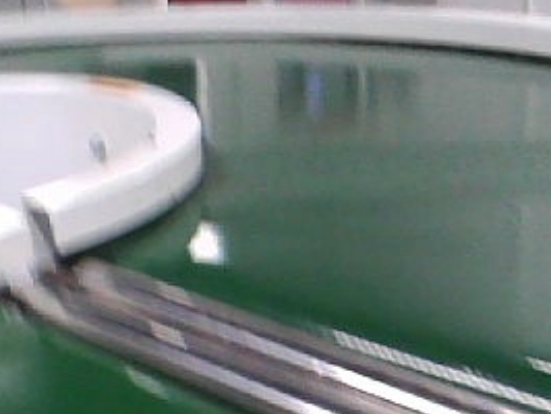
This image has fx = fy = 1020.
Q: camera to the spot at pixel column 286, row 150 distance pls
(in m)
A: 0.947m.
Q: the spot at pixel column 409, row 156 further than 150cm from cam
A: Nope.
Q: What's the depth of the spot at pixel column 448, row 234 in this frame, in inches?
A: 28.5in.
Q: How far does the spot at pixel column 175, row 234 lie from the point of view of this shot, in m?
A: 0.749m.
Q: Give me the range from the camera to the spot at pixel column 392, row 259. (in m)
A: 0.688m.
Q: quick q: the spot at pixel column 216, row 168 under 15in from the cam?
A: Nope.
